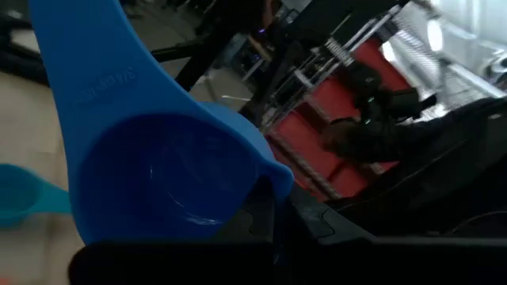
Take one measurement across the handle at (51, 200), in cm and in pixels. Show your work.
True size ≈ 3.5 cm
Opposite edges: (51, 212), (52, 184)
Size in the image = √((52 - 51)² + (212 - 184)²) = 28 px
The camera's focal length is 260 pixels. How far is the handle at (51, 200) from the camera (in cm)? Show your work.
Depth = focal length · true size / size in the image = 260 · 3.5 / 28 = 32.5 cm
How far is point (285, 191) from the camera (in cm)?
8.9
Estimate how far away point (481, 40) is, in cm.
273.3
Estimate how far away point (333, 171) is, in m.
1.979
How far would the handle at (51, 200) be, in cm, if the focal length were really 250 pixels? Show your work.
Depth = focal length · true size / size in the image = 250 · 3.5 / 28 = 31.2 cm
